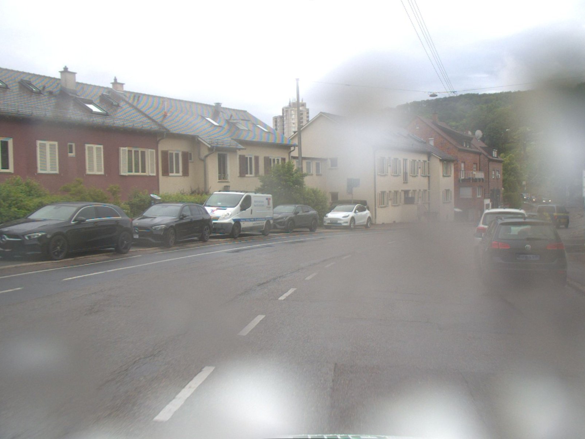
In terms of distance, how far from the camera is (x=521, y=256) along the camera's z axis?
12.1 metres

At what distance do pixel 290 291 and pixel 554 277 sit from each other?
6.01m

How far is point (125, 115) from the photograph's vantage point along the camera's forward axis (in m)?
34.6

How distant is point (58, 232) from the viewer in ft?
49.6

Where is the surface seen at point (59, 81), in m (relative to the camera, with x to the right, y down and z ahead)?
(-13.49, -7.63, 34.49)

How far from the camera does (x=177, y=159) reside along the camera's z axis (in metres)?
36.8

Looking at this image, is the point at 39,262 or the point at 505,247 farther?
the point at 39,262

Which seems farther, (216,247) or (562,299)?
(216,247)

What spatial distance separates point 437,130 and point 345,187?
1037 inches

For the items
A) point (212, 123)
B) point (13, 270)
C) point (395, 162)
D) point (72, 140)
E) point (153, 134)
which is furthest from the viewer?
point (395, 162)

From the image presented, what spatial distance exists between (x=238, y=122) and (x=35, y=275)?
32.7 m

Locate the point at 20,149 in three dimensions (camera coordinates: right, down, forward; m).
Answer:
(-12.32, -3.03, 27.08)

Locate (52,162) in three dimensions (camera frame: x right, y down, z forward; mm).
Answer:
(-11522, -2617, 28637)

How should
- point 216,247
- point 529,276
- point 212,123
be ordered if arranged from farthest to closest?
1. point 212,123
2. point 216,247
3. point 529,276

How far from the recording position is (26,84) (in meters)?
30.7

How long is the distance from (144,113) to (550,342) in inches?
1283

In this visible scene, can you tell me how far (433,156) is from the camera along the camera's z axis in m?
61.0

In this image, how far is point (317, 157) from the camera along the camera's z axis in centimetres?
5271

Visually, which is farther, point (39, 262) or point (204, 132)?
point (204, 132)

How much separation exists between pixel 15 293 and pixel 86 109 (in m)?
23.2

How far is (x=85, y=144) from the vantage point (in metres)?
30.3

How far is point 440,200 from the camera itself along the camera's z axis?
6103 cm

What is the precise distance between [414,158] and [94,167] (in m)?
35.3
